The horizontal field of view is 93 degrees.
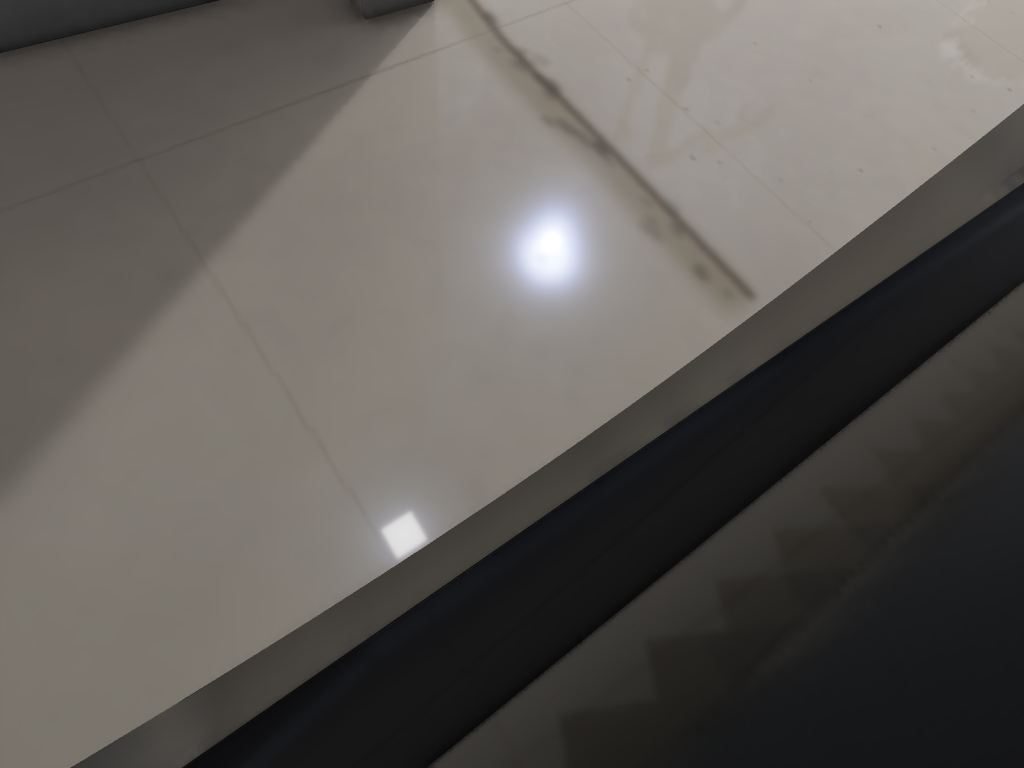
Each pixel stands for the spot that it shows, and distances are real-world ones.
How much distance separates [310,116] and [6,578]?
538 mm

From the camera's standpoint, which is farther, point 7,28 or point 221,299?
point 7,28

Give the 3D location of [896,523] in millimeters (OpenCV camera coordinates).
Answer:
(190, 69, 239)

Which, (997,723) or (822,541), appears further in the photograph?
(822,541)

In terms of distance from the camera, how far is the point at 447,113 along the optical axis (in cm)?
61.3

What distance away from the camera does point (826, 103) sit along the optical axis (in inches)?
27.88

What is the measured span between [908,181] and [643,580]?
0.665 metres

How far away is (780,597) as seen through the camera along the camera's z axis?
24.6 cm

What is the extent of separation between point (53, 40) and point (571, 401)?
0.755m

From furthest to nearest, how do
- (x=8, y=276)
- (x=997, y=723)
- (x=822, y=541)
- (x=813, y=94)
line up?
(x=813, y=94) > (x=8, y=276) > (x=822, y=541) > (x=997, y=723)

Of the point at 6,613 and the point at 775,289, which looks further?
the point at 775,289

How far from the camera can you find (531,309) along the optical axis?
51.8 cm

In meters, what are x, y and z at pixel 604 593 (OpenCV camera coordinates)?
(0.080, 0.181, 0.419)

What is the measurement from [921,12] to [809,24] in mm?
238

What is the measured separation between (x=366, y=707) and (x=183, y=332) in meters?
0.371

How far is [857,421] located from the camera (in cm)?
49.4

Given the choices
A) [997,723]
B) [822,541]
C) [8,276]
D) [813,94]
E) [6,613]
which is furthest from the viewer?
[813,94]

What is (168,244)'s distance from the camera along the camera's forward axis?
498 mm

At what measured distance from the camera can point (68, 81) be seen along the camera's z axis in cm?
56.3

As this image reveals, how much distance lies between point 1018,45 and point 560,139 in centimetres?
87.1

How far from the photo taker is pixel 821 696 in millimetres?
162

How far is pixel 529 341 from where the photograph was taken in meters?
0.503

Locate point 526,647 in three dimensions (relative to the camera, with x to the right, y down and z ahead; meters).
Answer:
(0.012, 0.215, 0.396)
